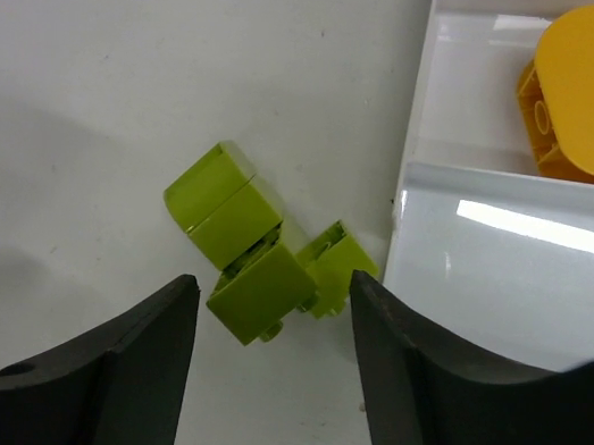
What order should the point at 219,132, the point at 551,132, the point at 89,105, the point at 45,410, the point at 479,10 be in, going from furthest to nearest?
the point at 89,105, the point at 219,132, the point at 479,10, the point at 551,132, the point at 45,410

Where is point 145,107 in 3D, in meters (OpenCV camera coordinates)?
(-0.080, -0.061, 0.235)

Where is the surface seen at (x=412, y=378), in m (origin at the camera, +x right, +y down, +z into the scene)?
(0.019, 0.026, 0.075)

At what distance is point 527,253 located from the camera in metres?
0.183

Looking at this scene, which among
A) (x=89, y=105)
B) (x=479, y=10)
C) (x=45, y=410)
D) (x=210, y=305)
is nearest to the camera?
(x=45, y=410)

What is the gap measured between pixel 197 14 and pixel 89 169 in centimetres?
10.0

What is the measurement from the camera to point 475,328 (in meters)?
0.185

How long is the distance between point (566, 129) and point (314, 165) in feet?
0.333

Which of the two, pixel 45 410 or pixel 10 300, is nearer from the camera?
pixel 45 410

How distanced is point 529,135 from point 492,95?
2.3 centimetres

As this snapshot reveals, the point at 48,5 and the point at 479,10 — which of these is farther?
the point at 48,5

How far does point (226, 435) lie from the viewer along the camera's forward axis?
0.206 m

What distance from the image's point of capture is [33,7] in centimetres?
26.0

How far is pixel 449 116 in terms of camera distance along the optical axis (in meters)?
0.196

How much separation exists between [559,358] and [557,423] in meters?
0.161

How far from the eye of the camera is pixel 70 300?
0.764 feet

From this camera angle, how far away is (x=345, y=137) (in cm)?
20.8

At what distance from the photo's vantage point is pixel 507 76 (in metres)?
0.192

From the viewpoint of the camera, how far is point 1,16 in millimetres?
265

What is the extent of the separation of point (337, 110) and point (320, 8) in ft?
0.173

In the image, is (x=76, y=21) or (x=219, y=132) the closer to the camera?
(x=219, y=132)

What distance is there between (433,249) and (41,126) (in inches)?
8.67

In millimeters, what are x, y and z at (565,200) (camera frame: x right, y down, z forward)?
(102, -8, 172)
